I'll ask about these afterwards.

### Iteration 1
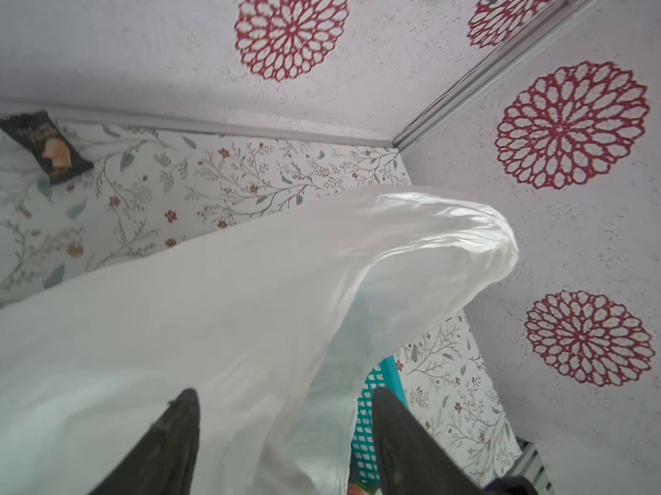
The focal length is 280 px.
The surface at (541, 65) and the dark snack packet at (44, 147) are 85.2 centimeters apart.

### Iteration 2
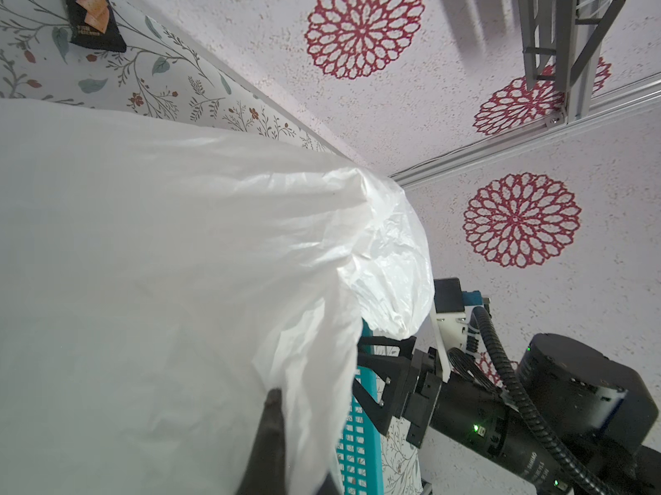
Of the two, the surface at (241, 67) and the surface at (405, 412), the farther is the surface at (241, 67).
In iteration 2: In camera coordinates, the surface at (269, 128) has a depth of 46.3 centimeters.
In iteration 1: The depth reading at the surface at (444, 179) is 78.6 centimeters.
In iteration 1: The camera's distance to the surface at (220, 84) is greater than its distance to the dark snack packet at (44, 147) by 16.2 centimeters.
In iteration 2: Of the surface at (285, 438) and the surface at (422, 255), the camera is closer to the surface at (285, 438).
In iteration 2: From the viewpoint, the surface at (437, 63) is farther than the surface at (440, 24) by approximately 6.9 centimeters.
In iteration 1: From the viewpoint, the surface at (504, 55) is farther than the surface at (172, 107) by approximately 21.0 centimeters.
